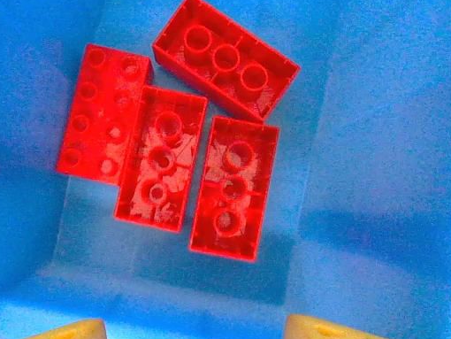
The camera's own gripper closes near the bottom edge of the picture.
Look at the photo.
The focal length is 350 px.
- depth of the red cube lego near (162,151)
- ~0.167 m.
- depth of the blue bin near (19,249)
- ~0.143 m.
- What direction, left or right, puts the gripper in line with the blue bin near (19,249)?
- Left.
- how far left right up down to get on the red cube lego near (162,151)
- Left: 0.015 m, up: 0.023 m.
